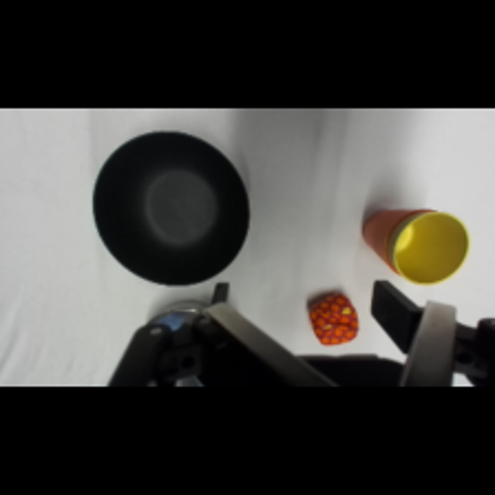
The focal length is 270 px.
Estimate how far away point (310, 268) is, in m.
0.387
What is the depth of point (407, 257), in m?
0.339
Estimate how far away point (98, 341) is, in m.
0.406
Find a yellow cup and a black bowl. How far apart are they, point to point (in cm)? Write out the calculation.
Yellow cup: at (425, 248), depth ≈ 32.5 cm
Black bowl: at (171, 208), depth ≈ 35.9 cm
Offset across the image ≈ 32.3 cm
Depth offset = 35.9 - 32.5 = 3.4 cm
Distance = √(offset across the image² + depth offset²) = √(32.3² + 3.4²) = 32.5 cm
